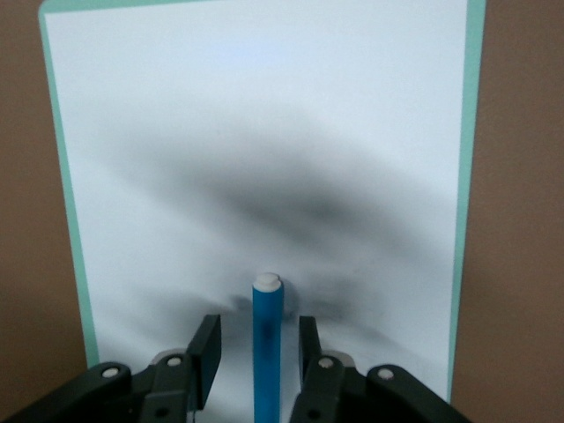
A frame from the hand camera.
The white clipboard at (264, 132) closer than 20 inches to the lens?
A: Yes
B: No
A
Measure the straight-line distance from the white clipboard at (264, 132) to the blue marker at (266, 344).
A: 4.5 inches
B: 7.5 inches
A
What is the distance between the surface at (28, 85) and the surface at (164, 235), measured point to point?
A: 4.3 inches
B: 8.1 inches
A
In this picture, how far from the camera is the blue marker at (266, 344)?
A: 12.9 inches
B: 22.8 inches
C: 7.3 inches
C
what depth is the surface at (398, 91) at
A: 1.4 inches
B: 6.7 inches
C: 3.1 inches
B
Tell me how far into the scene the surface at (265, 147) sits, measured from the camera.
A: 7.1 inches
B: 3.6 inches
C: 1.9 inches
A
